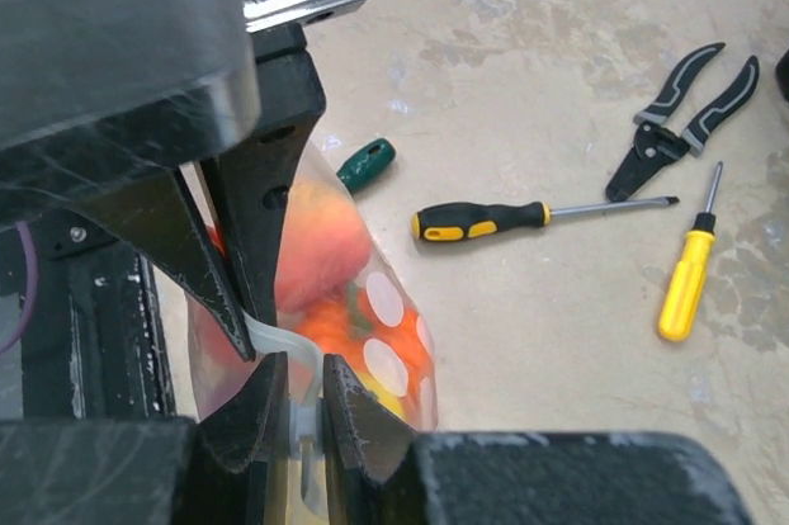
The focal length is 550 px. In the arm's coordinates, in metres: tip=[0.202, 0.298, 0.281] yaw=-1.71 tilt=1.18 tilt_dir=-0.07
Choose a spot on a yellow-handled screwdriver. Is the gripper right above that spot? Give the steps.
Yellow-handled screwdriver: at (688, 277)
Spot straight below the gripper: (306, 363)
Gap right in the image ≈ 0.225 m
Gap up in the image ≈ 0.097 m
Image right, in the arm's axes = (cos(yaw), sin(yaw)) = (cos(-1.71), sin(-1.71)) = (-0.139, -0.990)
Image up, in the arm's axes = (-sin(yaw), cos(yaw)) = (0.990, -0.139)
Move = gap right · image right + gap up · image up = 0.225 · (-0.139, -0.990) + 0.097 · (0.990, -0.139) = (0.065, -0.236) m
Goal = tip + move = (0.202, 0.298) + (0.065, -0.236) = (0.267, 0.062) m
Distance to move = √(0.065² + (-0.236)²) = 0.245 m
Lined up (within 0.02 m)? 0.245 ≥ 0.02, so no
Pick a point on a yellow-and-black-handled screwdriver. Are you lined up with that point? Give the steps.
Yellow-and-black-handled screwdriver: at (457, 221)
Spot straight below the gripper: (306, 363)
Gap right in the image ≈ 0.073 m
Gap up in the image ≈ 0.150 m
Image right, in the arm's axes = (cos(yaw), sin(yaw)) = (cos(-1.71), sin(-1.71)) = (-0.139, -0.990)
Image up, in the arm's axes = (-sin(yaw), cos(yaw)) = (0.990, -0.139)
Move = gap right · image right + gap up · image up = 0.073 · (-0.139, -0.990) + 0.150 · (0.990, -0.139) = (0.138, -0.093) m
Goal = tip + move = (0.202, 0.298) + (0.138, -0.093) = (0.340, 0.205) m
Distance to move = √(0.138² + (-0.093)²) = 0.166 m
Lined up (within 0.02 m)? 0.166 ≥ 0.02, so no
